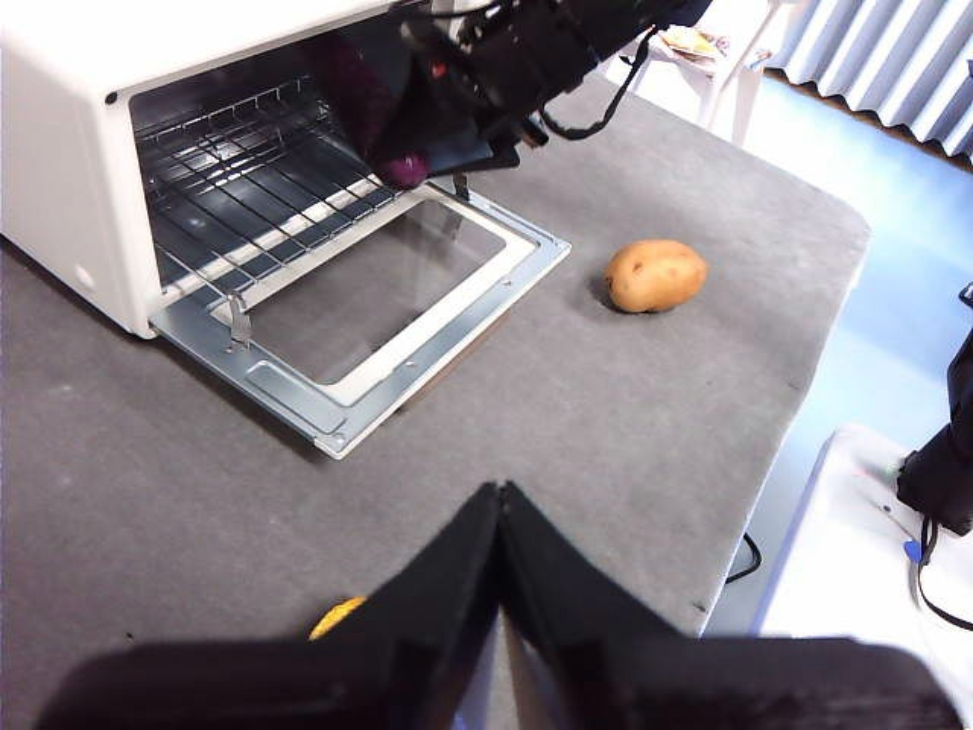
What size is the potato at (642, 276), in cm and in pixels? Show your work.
Physical span ≈ 9.1 cm
Endpoints: (604, 279), (707, 272)
Span in pixels = sqrt((707 - 604)^2 + (279 - 272)^2) = 103 px
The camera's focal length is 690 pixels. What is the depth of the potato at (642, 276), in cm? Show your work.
Depth = focal length * physical span / span in pixels = 690 * 9.1 / 103 = 61.0 cm
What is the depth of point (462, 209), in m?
0.595
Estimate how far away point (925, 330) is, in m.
2.066
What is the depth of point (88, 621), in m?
0.360
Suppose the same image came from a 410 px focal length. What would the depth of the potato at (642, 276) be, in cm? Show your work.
Depth = focal length * physical span / span in pixels = 410 * 9.1 / 103 = 36.2 cm
